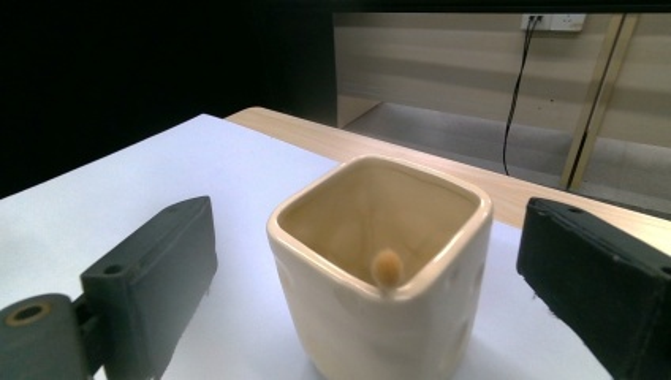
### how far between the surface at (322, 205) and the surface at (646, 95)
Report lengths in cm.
130.3 cm.

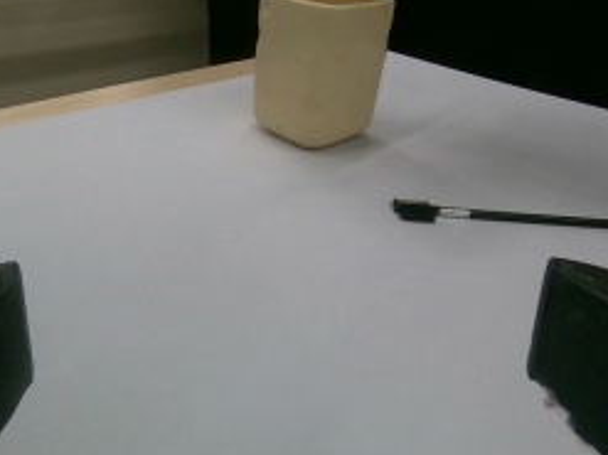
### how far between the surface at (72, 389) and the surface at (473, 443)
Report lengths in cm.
16.1 cm.

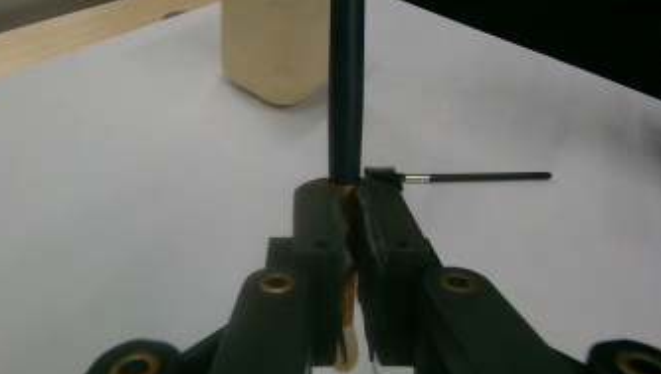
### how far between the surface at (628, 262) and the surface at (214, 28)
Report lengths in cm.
41.4 cm.

